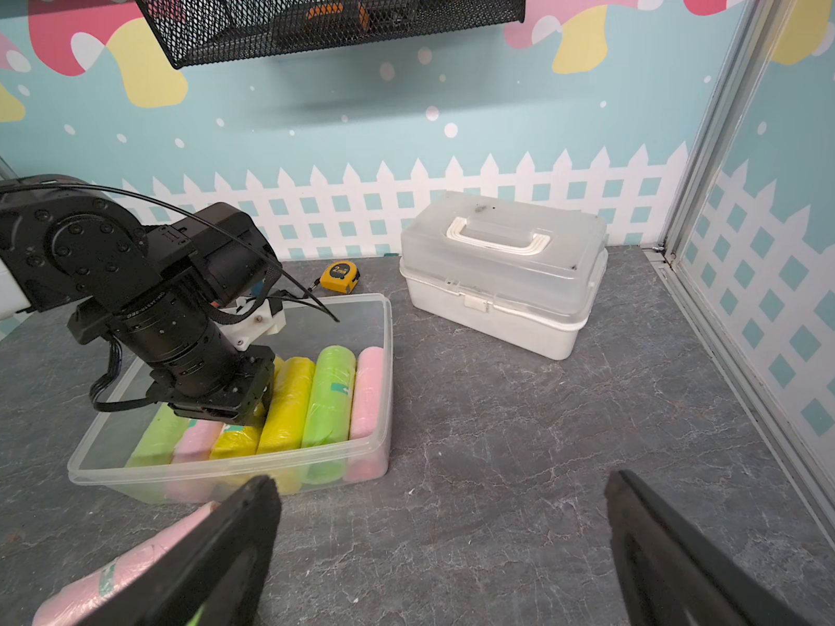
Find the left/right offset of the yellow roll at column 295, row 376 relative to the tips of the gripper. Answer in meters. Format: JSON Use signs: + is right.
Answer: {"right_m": -0.175}
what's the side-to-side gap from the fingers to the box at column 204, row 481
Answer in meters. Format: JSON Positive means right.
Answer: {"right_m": -0.222}
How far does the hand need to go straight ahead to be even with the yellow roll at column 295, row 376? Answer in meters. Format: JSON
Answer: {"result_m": 0.276}
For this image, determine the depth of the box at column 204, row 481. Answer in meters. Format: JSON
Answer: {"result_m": 0.329}
